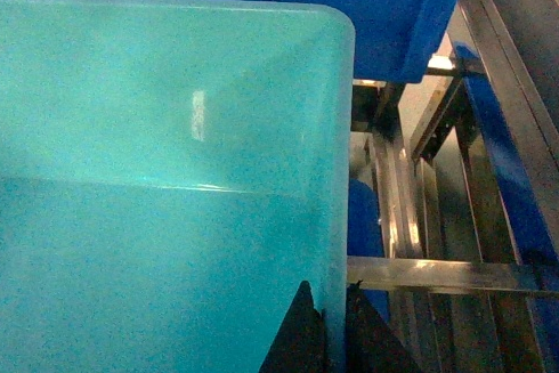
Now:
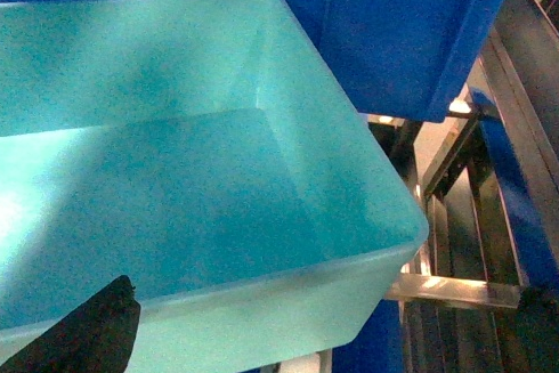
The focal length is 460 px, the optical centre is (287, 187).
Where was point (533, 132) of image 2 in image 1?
[522, 88]
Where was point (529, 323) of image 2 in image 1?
on the gripper
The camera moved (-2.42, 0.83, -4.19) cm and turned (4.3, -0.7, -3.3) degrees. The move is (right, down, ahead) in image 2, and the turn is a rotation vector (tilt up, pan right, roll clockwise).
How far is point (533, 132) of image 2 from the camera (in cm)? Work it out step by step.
Same point in image 1: (522, 88)
Lens distortion: small
Without the rotation = (522, 88) rotated by (-4.3, 0.7, 3.3) degrees = (531, 137)
Parallax in y = 137 - 132 = 5 px, too small to triangulate
Depth by eye ≈ 41.2 cm
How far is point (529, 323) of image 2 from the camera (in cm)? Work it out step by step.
Same point in image 1: it moves with the camera, so can't triangulate
Depth by eye ≈ 9.7 cm
